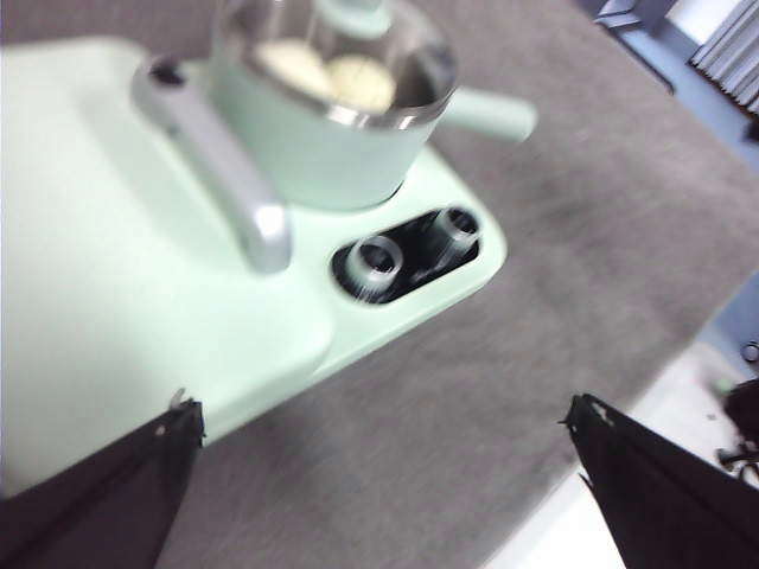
Operator: Is the small steamer @ (327, 129) to the gripper's left or to its right?
Robot: left
Operator: Up or down, going by the wrist camera, to point the end effector at the small steamer @ (327, 129)?
Robot: up
Operator: How far does the hand need to go straight ahead to be even with the small steamer @ (327, 129) (cm)?
Robot: 21.3
